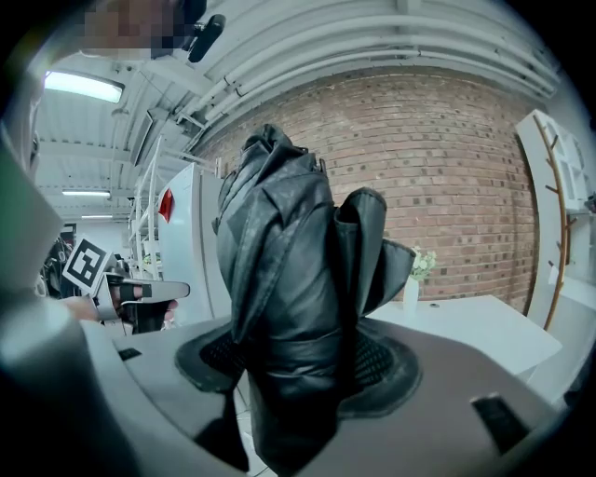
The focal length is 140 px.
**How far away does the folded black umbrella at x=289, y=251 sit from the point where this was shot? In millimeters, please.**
The depth is 72 millimeters.

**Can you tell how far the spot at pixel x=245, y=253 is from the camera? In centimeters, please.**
6.9 centimeters.

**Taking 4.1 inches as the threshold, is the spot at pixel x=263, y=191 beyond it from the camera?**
no

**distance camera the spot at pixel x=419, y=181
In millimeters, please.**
609 millimeters from the camera.

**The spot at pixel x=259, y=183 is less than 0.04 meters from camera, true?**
no

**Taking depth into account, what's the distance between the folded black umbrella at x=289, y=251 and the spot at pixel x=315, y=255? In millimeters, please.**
I'd say 14 millimeters.

